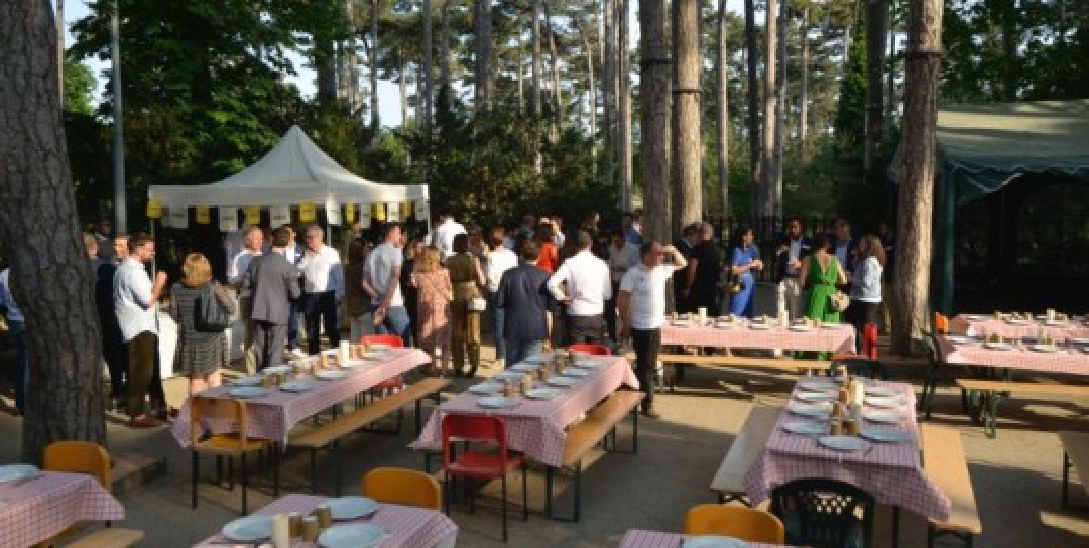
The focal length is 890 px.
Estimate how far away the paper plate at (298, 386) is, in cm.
646.1
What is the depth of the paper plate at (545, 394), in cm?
615.4
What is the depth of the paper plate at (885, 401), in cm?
586.1
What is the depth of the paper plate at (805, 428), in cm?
520.1
